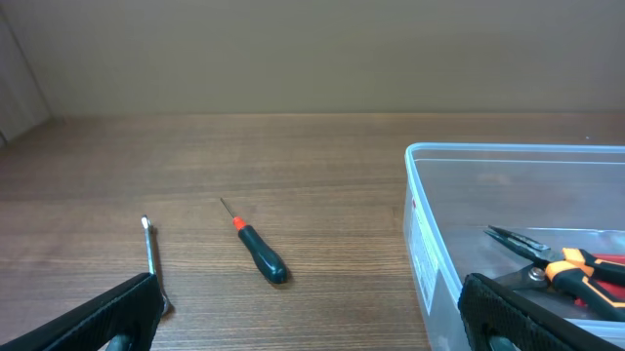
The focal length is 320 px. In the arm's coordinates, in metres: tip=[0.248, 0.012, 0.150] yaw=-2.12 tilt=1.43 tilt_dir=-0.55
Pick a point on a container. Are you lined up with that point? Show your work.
Container: at (543, 190)
Going straight down, the gripper lands: below the image
Gap right in the image ~ 0.233 m
Gap up in the image ~ 0.194 m
Image right, in the arm's axes = (cos(yaw), sin(yaw)) = (cos(-2.12), sin(-2.12)) = (-0.522, -0.853)
Image up, in the arm's axes = (-sin(yaw), cos(yaw)) = (0.853, -0.522)
Move = gap right * image right + gap up * image up = 0.233 * (-0.522, -0.853) + 0.194 * (0.853, -0.522) = (0.044, -0.300) m
Goal = tip + move = (0.248, 0.012) + (0.044, -0.300) = (0.292, -0.288) m
Length of the move = sqrt(0.044**2 + (-0.300)**2) = 0.303 m
Lined up (within 0.02 m)? 0.303 >= 0.02, so no
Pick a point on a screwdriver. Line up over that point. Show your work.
Screwdriver: at (271, 267)
Going straight down, the gripper lands: below the image
Gap right in the image ~ -0.039 m
Gap up in the image ~ 0.132 m
Image right, in the arm's axes = (cos(yaw), sin(yaw)) = (cos(-2.12), sin(-2.12)) = (-0.522, -0.853)
Image up, in the arm's axes = (-sin(yaw), cos(yaw)) = (0.853, -0.522)
Move = gap right * image right + gap up * image up = -0.039 * (-0.522, -0.853) + 0.132 * (0.853, -0.522) = (0.133, -0.036) m
Goal = tip + move = (0.248, 0.012) + (0.133, -0.036) = (0.381, -0.024) m
Length of the move = sqrt(0.133**2 + (-0.036)**2) = 0.138 m
Lined up to begin with (within 0.02 m)? 0.138 >= 0.02, so no
